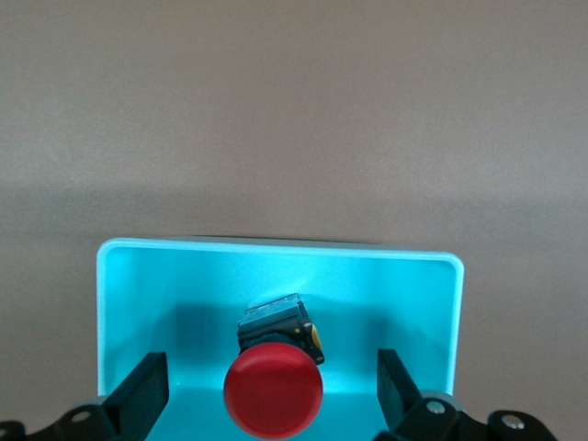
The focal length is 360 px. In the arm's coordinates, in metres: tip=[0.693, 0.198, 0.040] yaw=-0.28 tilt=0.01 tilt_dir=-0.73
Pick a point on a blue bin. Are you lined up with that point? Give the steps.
Blue bin: pixel (275, 266)
Where the gripper would land: (274, 359)
Offset right in the image ≈ -0.002 m
Offset up in the image ≈ 0.033 m
Image right, in the arm's axes = (cos(yaw), sin(yaw)) = (cos(-0.28), sin(-0.28)) = (0.961, -0.276)
Image up, in the arm's axes = (-sin(yaw), cos(yaw)) = (0.276, 0.961)
Move = offset right × image right + offset up × image up = -0.002 × (0.961, -0.276) + 0.033 × (0.276, 0.961) = (0.007, 0.032) m
Target = tip + move = (0.693, 0.198) + (0.007, 0.032) = (0.700, 0.230) m
Distance to move = √(0.007² + 0.032²) = 0.033 m
Lined up (within 0.02 m)? 0.033 ≥ 0.02, so no
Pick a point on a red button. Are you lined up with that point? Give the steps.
Red button: pixel (273, 390)
Where the gripper would land: (274, 359)
Offset right in the image ≈ 0.000 m
Offset up in the image ≈ 0.002 m
Image right, in the arm's axes = (cos(yaw), sin(yaw)) = (cos(-0.28), sin(-0.28)) = (0.961, -0.276)
Image up, in the arm's axes = (-sin(yaw), cos(yaw)) = (0.276, 0.961)
Move = offset right × image right + offset up × image up = 0.000 × (0.961, -0.276) + 0.002 × (0.276, 0.961) = (0.001, 0.002) m
Target = tip + move = (0.693, 0.198) + (0.001, 0.002) = (0.694, 0.200) m
Distance to move = √(0.001² + 0.002²) = 0.002 m
Lined up (within 0.02 m)? 0.002 < 0.02, so yes
